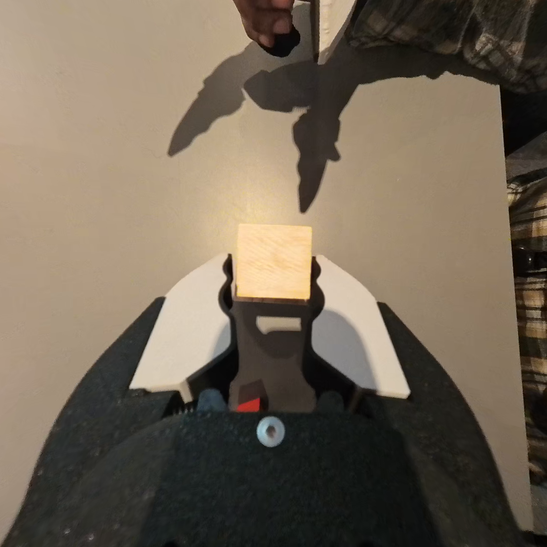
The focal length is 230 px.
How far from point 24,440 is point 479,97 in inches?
20.29

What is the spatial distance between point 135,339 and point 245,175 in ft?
0.589

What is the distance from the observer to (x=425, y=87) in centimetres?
22.0

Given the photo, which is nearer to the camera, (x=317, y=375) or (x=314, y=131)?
(x=317, y=375)

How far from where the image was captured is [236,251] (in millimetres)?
209

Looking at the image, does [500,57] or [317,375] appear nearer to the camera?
[317,375]

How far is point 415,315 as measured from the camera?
208mm

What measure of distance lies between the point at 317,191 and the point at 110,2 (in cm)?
26.8

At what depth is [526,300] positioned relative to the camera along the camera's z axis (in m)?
0.237

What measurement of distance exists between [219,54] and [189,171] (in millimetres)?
117

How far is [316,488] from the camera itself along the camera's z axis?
42 mm

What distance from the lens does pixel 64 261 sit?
0.672 feet

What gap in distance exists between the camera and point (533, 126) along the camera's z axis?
0.921 ft

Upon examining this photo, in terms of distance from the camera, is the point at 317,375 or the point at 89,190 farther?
the point at 89,190

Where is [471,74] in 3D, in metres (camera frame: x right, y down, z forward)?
(0.191, -0.192, 0.222)

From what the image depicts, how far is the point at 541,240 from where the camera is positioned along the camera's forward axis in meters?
0.238

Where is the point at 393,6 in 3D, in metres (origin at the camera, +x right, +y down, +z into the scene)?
(0.094, -0.209, 0.179)
